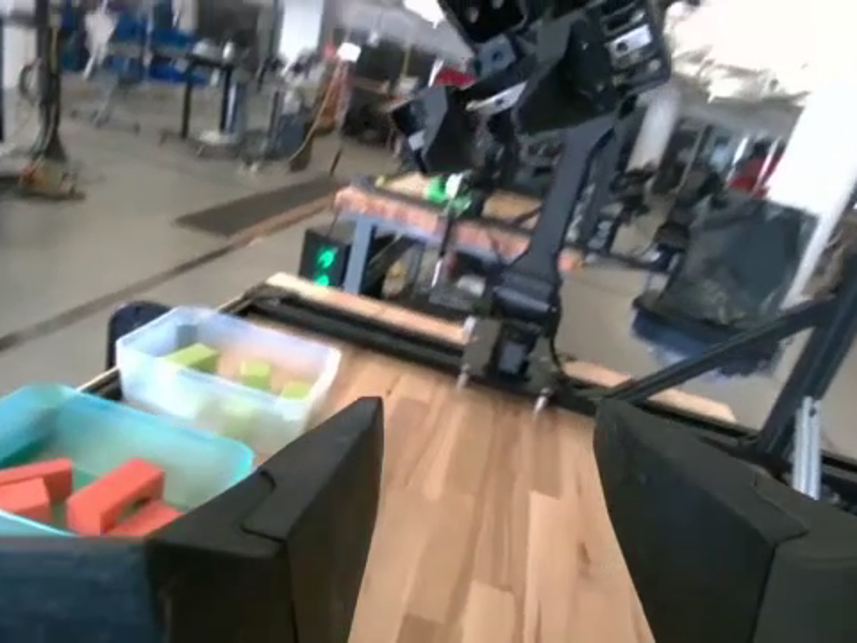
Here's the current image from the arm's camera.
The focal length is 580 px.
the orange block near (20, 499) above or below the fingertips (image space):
below
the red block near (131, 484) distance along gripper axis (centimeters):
25.4
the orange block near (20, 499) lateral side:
left
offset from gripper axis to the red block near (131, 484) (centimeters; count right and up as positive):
-23.9, -19.3
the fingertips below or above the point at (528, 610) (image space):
above
